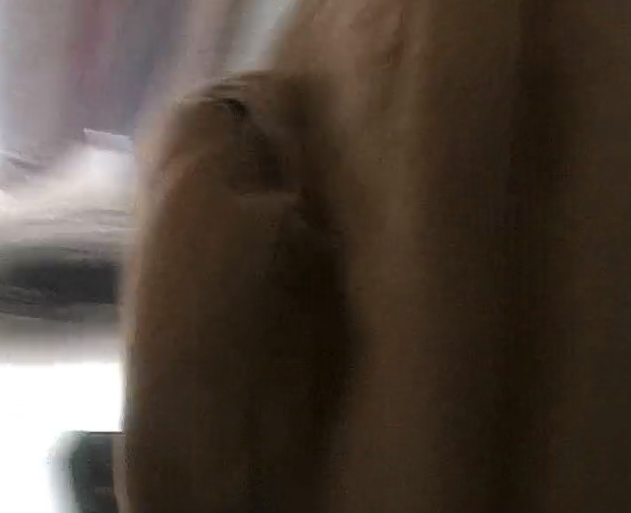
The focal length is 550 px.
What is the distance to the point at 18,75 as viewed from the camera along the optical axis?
594 millimetres

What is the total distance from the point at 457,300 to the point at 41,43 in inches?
25.82

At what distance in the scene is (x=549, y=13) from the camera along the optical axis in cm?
11.5

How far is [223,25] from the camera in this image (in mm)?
603

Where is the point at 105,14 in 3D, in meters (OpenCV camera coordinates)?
(-0.262, -0.295, 0.586)

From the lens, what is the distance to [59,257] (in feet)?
7.388

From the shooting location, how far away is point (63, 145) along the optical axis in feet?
2.341

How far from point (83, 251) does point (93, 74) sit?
5.919 feet

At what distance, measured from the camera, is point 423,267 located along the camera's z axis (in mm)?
103

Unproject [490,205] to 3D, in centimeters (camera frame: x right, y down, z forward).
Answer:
(3.4, -1.1, 10.5)

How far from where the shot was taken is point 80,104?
0.672 m

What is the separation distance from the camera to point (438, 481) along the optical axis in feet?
0.307

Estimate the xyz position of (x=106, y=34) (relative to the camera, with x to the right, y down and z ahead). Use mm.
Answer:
(-264, -276, 604)

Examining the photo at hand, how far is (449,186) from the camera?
0.348ft
